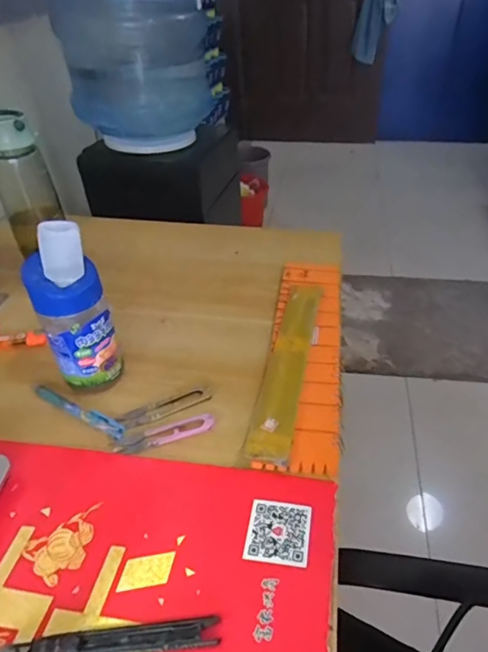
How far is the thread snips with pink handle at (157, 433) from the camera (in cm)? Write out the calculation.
Edge pixels: (112, 450), (214, 420)
Real size parallel to the image plane: about 10.7 cm
Size in the image = sqrt((214 - 112)^2 + (450 - 420)^2) = 106 px
Focal length: about 450 px
Depth = focal length * real size / size in the image = 450 * 10.7 / 106 = 45.4 cm
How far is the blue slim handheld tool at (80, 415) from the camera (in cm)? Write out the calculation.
Edge pixels: (35, 386), (123, 434)
Real size parallel to the image plane: about 10.4 cm
Size in the image = sqrt((123 - 35)^2 + (434 - 386)^2) = 100 px
Depth = focal length * real size / size in the image = 450 * 10.4 / 100 = 46.8 cm
